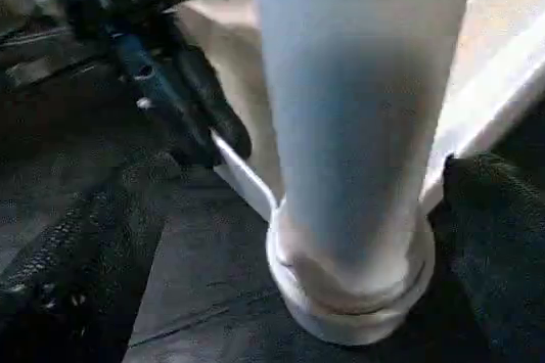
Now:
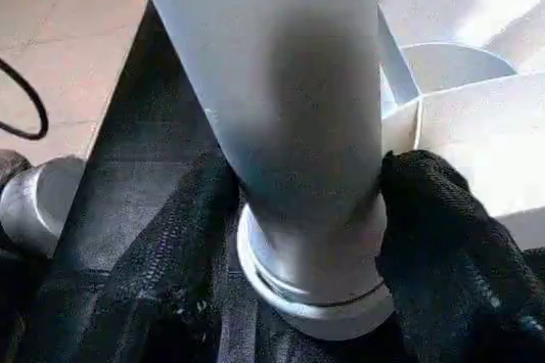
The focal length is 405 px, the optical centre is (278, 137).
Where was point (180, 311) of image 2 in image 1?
on the gripper
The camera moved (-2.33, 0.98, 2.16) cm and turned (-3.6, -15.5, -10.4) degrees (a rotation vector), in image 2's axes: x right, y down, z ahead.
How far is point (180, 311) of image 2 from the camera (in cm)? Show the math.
In image 1: it moves with the camera, so can't triangulate
Estimated depth ~ 6.5 cm
